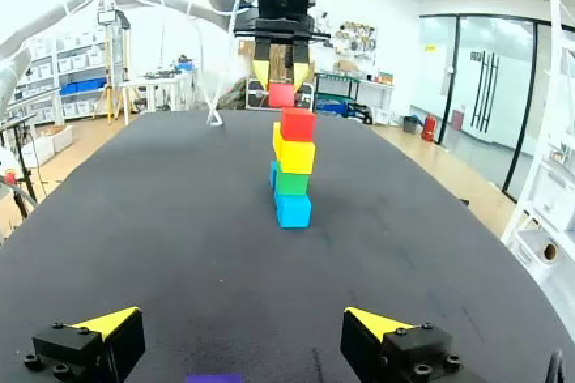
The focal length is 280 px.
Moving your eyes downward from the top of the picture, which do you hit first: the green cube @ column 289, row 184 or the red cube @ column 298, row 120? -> the red cube
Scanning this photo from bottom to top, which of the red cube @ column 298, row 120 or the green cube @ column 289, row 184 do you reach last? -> the red cube
